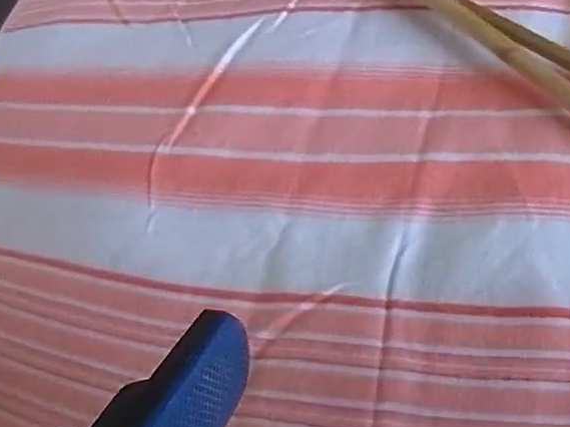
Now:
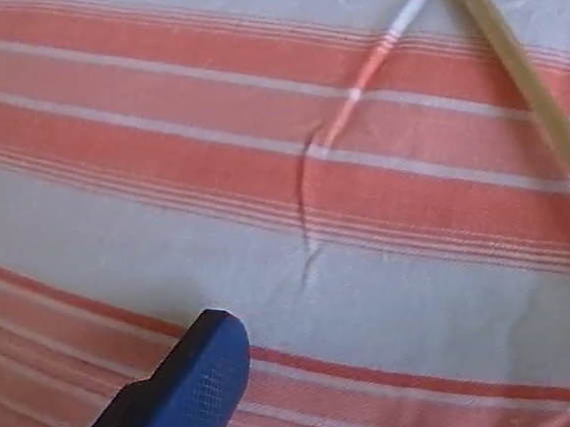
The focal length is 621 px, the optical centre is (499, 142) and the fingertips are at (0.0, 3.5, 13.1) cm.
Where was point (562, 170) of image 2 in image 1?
[317, 146]
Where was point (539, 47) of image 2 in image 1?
[316, 62]
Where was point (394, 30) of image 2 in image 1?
[222, 63]
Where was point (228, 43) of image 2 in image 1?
[118, 86]
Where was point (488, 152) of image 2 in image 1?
[269, 139]
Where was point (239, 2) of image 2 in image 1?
[129, 58]
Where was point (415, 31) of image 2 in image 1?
[236, 62]
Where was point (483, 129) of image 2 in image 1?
[268, 124]
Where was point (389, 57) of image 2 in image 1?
[215, 82]
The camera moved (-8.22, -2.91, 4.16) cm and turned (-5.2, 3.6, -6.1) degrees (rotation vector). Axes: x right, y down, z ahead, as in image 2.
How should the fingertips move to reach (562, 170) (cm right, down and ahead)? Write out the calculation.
Same point in image 1: (317, 146)
Lens distortion: small
Corrected for the turn = (317, 146) rotated by (5.2, -3.6, 6.1) degrees = (276, 67)
Shift in x = 276 - 562 = -286 px
Pixels from centre = 276 - 499 = -223 px
Depth = (focal length · move right - pixels from centre · move ahead) / shift = (621 · (-8.22) - (-223) · 4.16) / (-286) = (-5104.62 - (-927.68)) / (-286) = -4176.94 / (-286) = 14.6 cm
Right of the camera = (x - centre x) · depth / focal length = (562 - 499) · 14.6 / 621 = 1.5 cm
Down from the camera = (y - centre y) · depth / focal length = (170 - 142) · 14.6 / 621 = 0.7 cm
Offset = (right, down, depth) - fingertips = (1.5, 0.7, 14.6) - (0.0, 3.5, 13.1) = (1.5, -2.8, 1.5) cm
Would closing now pinch that exact spot? no
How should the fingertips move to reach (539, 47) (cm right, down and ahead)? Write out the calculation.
Same point in image 1: (316, 62)
Lens distortion: small
Corrected for the turn = (316, 62) rotated by (5.2, -3.6, 6.1) degrees = (282, -20)
Shift in x = 282 - 539 = -257 px
Pixels from centre = 282 - 499 = -217 px
Depth = (focal length · move right - pixels from centre · move ahead) / shift = (621 · (-8.22) - (-217) · 4.16) / (-257) = (-5104.62 - (-902.72)) / (-257) = -4201.9 / (-257) = 16.3 cm
Right of the camera = (x - centre x) · depth / focal length = (539 - 499) · 16.3 / 621 = 1.0 cm
Down from the camera = (y - centre y) · depth / focal length = (47 - 142) · 16.3 / 621 = -2.5 cm
Offset = (right, down, depth) - fingertips = (1.0, -2.5, 16.3) - (0.0, 3.5, 13.1) = (1.0, -6.0, 3.2) cm
Would closing now pinch that exact spot? no
